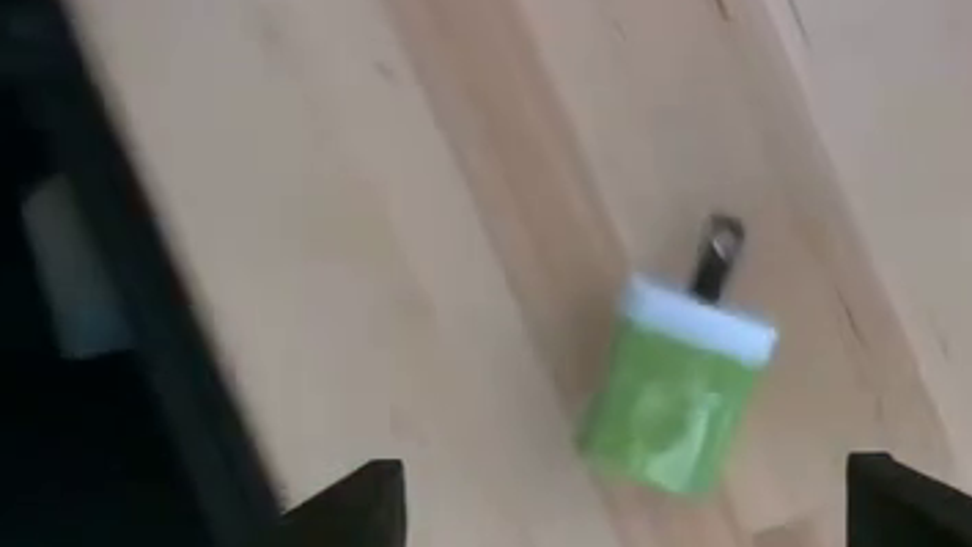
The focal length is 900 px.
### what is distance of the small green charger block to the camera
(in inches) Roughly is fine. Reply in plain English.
Depth: 6 inches.

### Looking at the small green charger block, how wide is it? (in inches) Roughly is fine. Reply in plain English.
Looks like 1 inch.

